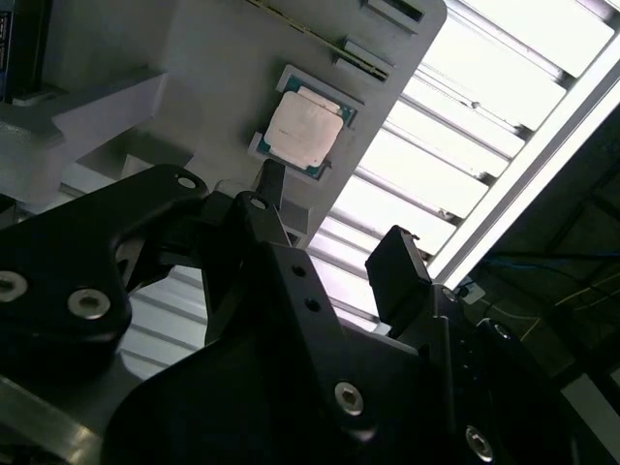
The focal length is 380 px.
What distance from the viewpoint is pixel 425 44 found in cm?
23.7

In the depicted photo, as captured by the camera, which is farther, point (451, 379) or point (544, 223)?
point (544, 223)

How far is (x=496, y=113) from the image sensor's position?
0.872ft

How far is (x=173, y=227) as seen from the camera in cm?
10.0

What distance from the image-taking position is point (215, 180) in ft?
0.937

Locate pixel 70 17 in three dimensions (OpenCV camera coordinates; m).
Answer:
(-0.147, -0.131, 0.234)

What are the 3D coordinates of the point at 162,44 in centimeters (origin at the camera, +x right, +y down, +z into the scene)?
(-9.3, -11.8, 24.1)

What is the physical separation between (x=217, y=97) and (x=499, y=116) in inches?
7.69

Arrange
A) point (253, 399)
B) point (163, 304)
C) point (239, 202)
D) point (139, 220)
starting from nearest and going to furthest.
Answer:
point (253, 399) < point (139, 220) < point (239, 202) < point (163, 304)

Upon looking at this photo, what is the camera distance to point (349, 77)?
24.7 cm

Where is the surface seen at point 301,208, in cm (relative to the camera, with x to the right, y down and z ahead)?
(-0.5, -1.7, 29.2)

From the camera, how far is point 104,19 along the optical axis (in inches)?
9.23

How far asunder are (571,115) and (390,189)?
132 mm

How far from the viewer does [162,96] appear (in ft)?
0.840

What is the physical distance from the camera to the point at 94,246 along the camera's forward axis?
2.82 inches

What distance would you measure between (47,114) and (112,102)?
0.050 meters

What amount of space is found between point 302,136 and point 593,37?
19.5 centimetres

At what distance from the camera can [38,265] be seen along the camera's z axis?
6.3 cm

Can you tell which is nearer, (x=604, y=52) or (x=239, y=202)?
(x=239, y=202)

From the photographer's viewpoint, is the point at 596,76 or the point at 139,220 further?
the point at 596,76

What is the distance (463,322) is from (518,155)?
217 millimetres

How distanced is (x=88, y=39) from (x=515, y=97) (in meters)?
0.283

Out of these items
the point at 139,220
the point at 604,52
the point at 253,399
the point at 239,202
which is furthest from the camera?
the point at 604,52
